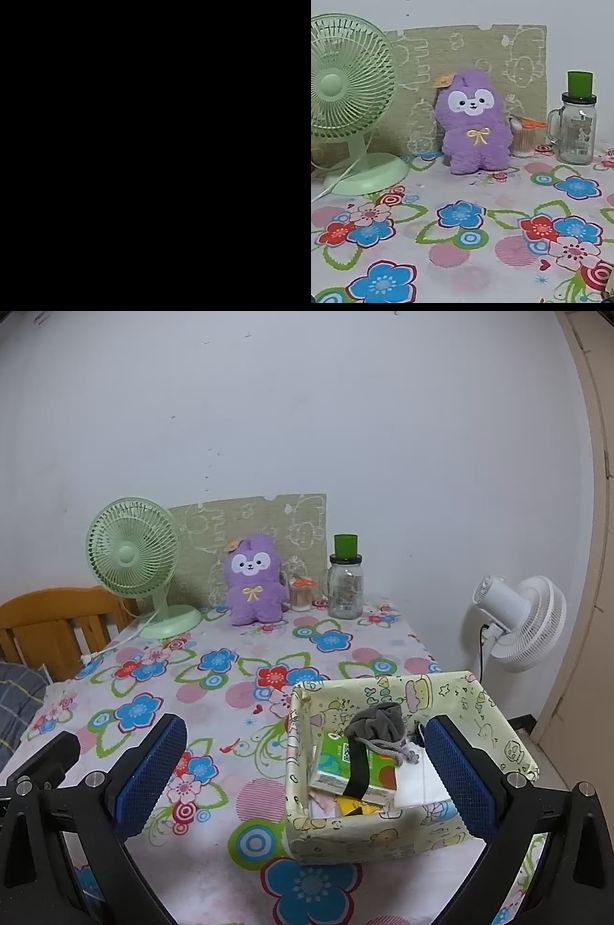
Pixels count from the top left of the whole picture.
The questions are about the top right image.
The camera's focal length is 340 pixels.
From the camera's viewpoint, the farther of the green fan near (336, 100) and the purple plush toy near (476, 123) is the purple plush toy.
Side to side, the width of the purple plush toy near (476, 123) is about 12.9 cm.
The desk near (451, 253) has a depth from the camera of 43.4 cm.
